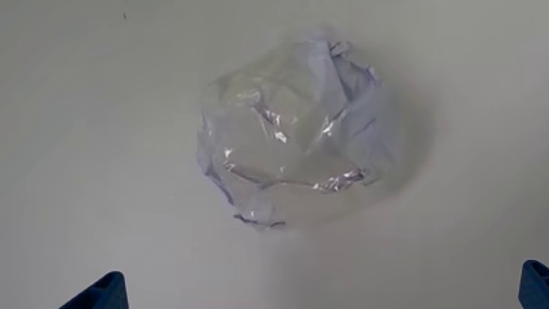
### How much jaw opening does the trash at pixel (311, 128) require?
Looks like 0.070 m.

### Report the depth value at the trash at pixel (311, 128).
Depth: 0.179 m.

